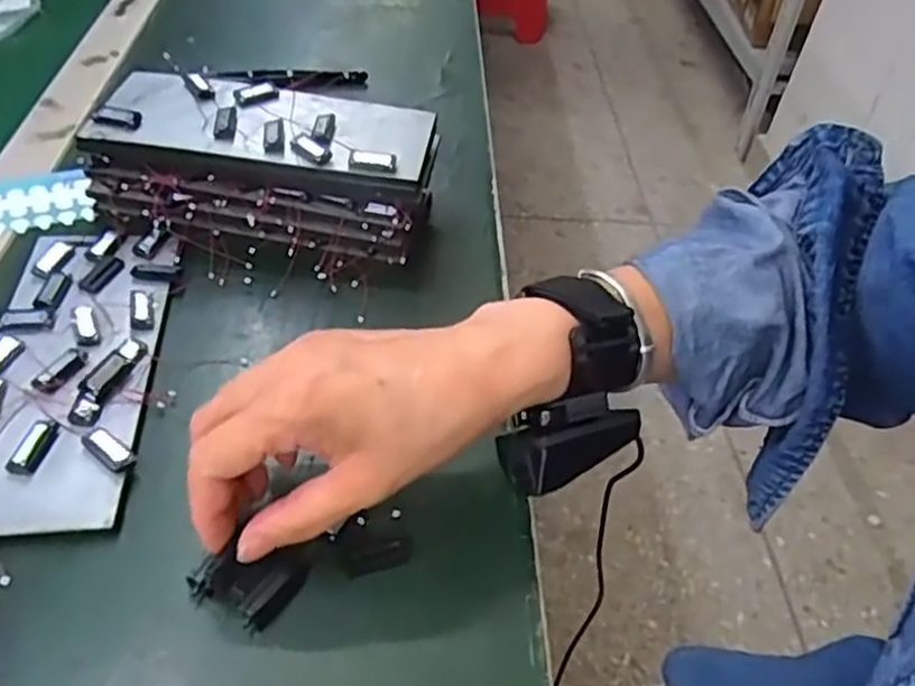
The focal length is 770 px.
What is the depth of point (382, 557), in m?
0.340
